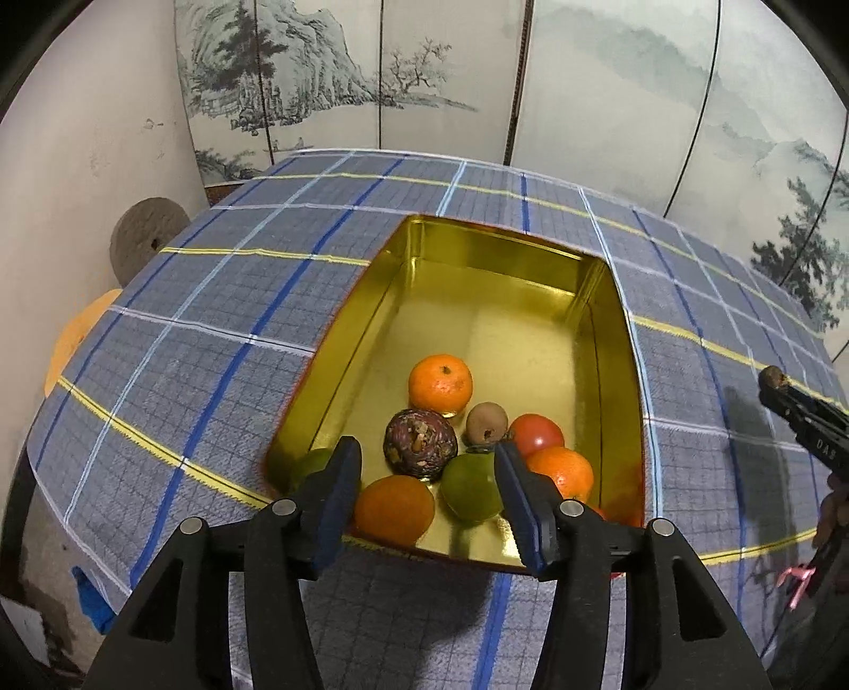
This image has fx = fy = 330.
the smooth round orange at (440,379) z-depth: 17.8 cm
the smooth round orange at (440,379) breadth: 3.6 cm
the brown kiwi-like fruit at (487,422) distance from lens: 17.1 cm
